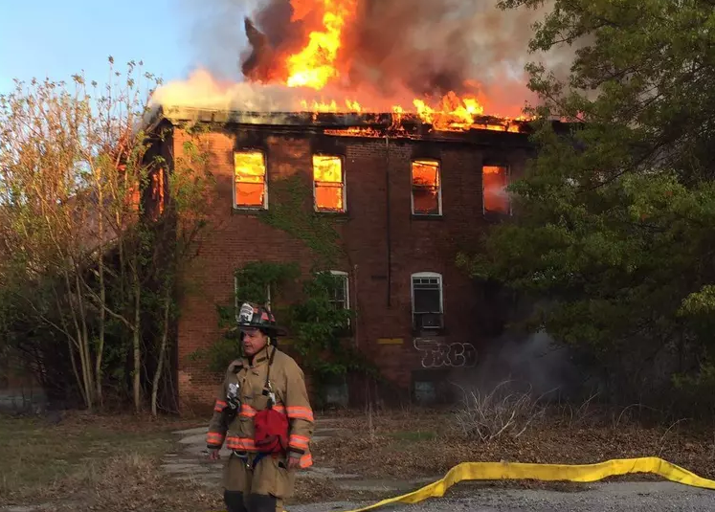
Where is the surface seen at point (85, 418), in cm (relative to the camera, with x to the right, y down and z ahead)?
(-566, 339, 1709)

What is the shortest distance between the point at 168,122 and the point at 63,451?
8.36m

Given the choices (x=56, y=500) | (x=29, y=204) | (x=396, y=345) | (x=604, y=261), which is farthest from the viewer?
(x=396, y=345)

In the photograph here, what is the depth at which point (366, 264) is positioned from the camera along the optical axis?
65.0ft

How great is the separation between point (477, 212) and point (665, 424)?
30.8 feet

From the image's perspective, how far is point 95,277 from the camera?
18563 millimetres

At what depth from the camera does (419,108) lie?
20.6m

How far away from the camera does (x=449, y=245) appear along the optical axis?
2058 cm

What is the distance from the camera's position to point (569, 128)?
16081 mm

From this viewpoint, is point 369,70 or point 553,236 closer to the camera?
point 553,236

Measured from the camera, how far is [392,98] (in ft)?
69.4

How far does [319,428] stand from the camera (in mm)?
14940

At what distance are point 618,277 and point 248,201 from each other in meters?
9.01

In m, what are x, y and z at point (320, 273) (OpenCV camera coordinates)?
(-0.85, 0.39, 18.81)

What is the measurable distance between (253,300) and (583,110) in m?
8.29

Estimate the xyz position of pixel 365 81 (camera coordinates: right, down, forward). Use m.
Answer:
(0.19, -4.45, 21.26)

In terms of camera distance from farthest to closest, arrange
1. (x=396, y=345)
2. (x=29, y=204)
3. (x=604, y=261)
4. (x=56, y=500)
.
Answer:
(x=396, y=345), (x=29, y=204), (x=604, y=261), (x=56, y=500)

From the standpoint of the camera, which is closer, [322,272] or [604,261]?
[604,261]

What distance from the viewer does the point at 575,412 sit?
13304mm

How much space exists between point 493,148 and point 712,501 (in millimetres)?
14510

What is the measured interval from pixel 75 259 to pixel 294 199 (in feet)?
16.6

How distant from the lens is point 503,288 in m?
21.0

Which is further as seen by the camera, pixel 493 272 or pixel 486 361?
pixel 486 361
